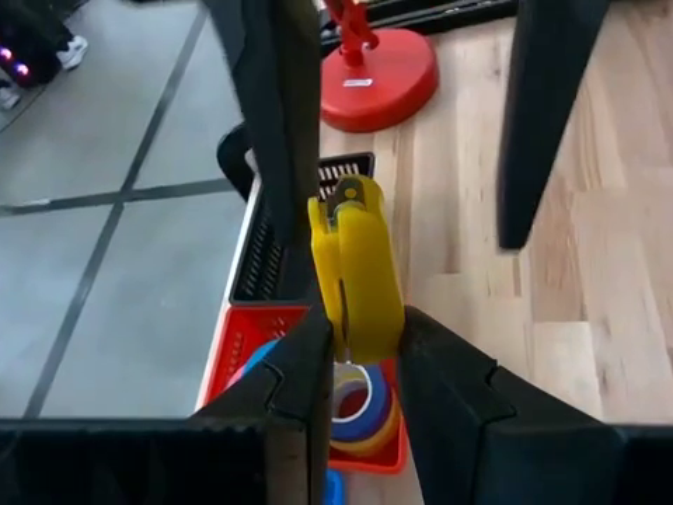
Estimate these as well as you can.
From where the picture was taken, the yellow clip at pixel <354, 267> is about 3.3 inches away.
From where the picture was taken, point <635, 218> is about 14.5 inches away.
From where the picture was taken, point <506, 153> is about 3.2 inches away.
